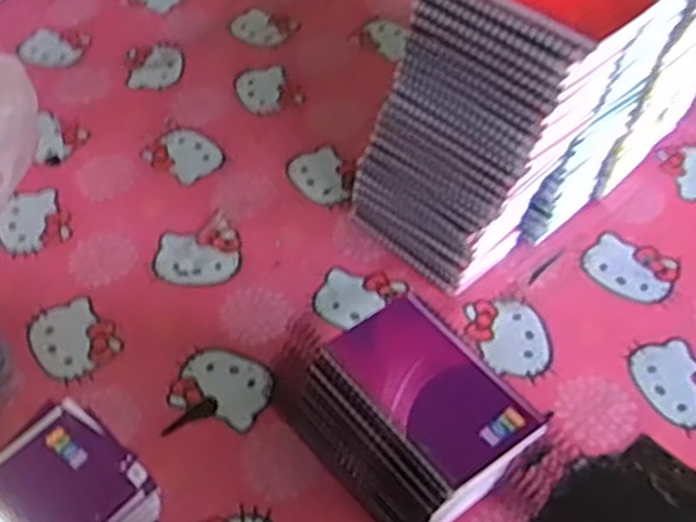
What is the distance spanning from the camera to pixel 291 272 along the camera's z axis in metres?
0.795

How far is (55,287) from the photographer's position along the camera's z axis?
0.747m

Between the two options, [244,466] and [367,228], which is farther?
[367,228]

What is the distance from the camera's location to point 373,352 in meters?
0.605

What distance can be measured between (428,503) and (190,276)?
32.8 centimetres

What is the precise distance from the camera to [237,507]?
0.637m

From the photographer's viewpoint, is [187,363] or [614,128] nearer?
[187,363]

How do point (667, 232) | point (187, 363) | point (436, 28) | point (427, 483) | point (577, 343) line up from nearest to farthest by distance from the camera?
point (427, 483), point (436, 28), point (187, 363), point (577, 343), point (667, 232)

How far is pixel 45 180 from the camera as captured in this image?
2.746ft

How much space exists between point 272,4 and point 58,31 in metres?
0.289

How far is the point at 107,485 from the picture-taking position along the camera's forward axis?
519 mm

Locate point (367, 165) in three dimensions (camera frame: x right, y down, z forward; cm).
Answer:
(1.6, -8.9, 79.1)

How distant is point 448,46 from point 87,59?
52.7 cm

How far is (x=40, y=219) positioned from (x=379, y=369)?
0.406m

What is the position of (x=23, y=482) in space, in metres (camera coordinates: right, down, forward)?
(-0.208, 0.143, 0.504)

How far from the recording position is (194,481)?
2.110 feet

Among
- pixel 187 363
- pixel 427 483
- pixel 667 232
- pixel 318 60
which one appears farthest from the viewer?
pixel 318 60

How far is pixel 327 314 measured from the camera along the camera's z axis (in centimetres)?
77.8

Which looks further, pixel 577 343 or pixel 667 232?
pixel 667 232

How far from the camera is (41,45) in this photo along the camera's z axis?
0.982 m

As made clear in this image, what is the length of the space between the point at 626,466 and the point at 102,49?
2.424 feet

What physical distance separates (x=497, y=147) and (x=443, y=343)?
6.76 inches

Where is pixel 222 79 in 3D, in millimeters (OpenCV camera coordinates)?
(-153, -220, 991)
